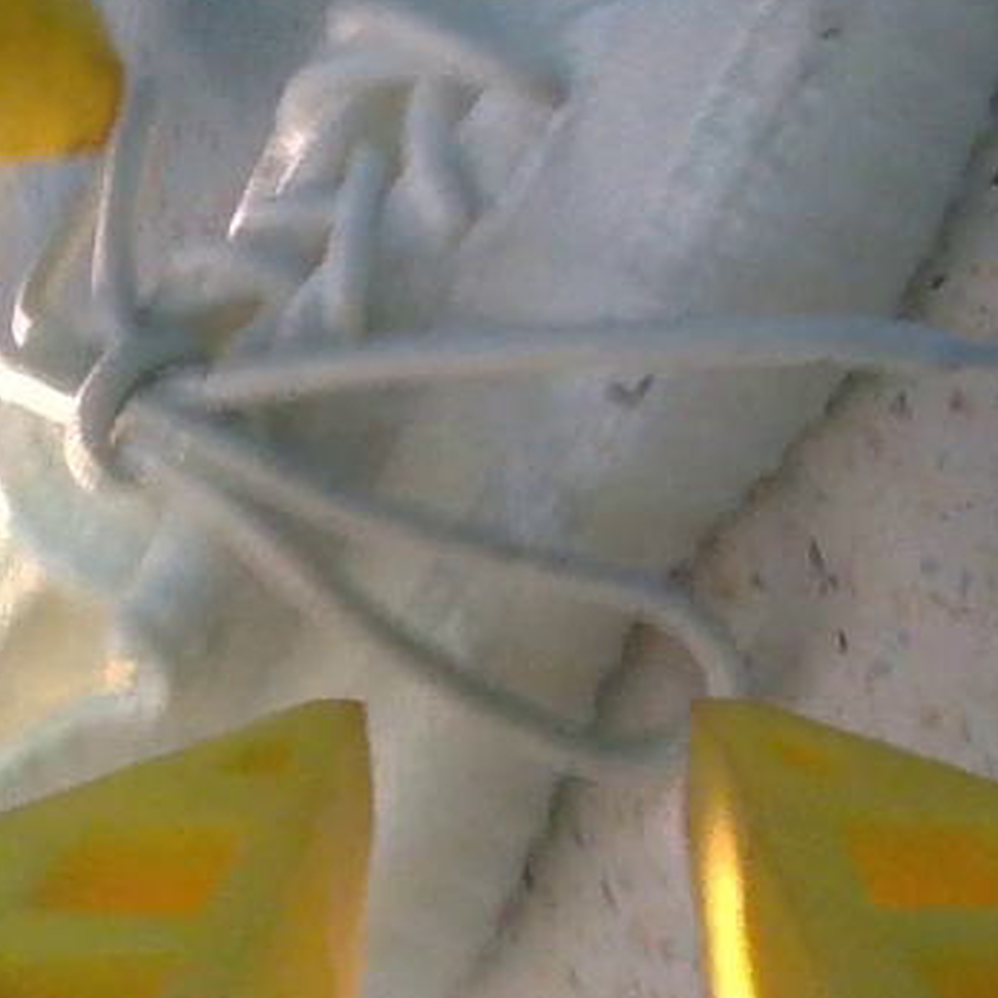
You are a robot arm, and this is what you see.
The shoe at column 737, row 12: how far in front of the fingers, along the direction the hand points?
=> 6.2 cm
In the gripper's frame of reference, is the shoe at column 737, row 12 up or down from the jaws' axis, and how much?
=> up 4.9 cm
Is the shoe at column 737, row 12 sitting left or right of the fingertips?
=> right
